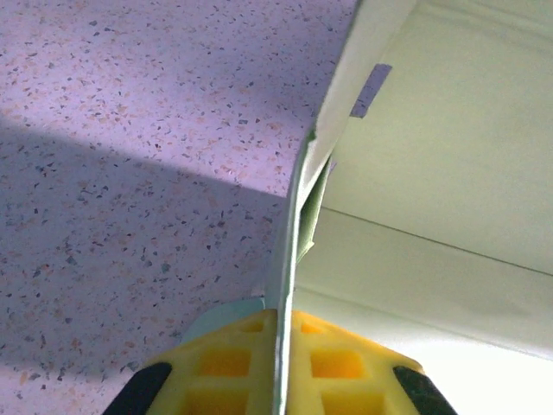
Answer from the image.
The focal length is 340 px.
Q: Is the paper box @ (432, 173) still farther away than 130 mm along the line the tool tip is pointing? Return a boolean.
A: False
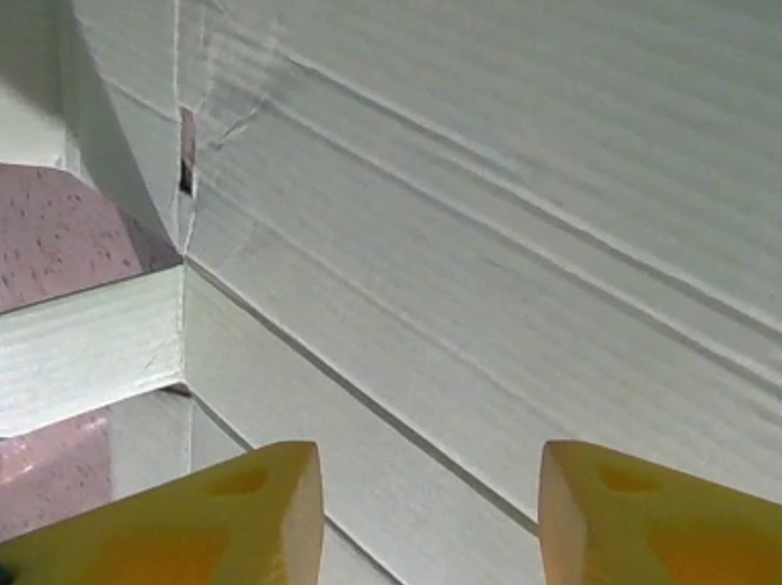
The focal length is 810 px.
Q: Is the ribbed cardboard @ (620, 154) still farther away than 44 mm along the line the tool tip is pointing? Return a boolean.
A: False
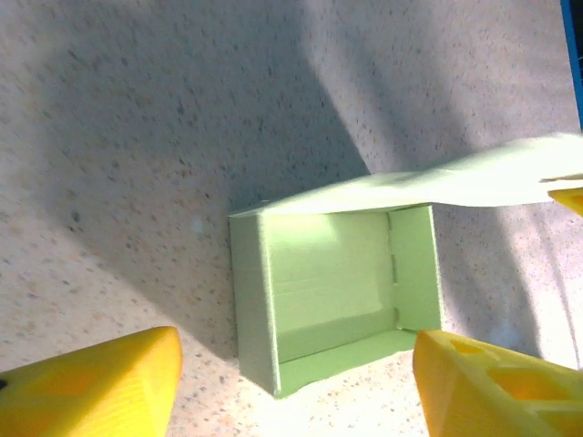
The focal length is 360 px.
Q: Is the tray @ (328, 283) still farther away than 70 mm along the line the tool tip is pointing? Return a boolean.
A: True
